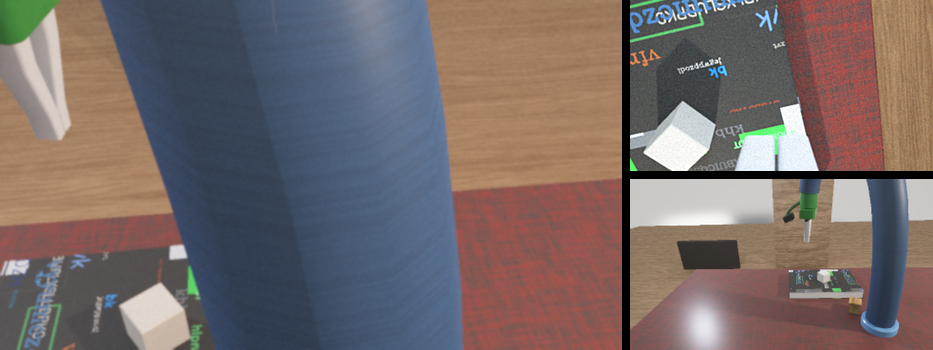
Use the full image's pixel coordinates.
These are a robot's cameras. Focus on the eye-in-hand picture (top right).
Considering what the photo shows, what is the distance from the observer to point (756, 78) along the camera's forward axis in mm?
225

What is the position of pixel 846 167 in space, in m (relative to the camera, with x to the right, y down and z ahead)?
(0.066, 0.082, 0.304)

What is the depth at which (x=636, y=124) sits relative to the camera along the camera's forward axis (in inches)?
9.35

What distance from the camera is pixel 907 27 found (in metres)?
0.907

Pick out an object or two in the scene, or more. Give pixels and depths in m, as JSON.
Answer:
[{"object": "book", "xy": [670, 56], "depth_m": 0.213}, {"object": "block", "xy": [681, 139], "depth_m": 0.207}]

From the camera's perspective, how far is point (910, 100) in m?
1.027

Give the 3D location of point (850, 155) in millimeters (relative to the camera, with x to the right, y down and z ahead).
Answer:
(69, 69, 297)

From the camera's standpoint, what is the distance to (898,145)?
1113 mm

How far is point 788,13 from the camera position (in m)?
0.230

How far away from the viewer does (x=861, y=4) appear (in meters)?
0.230

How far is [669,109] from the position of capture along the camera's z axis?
233mm
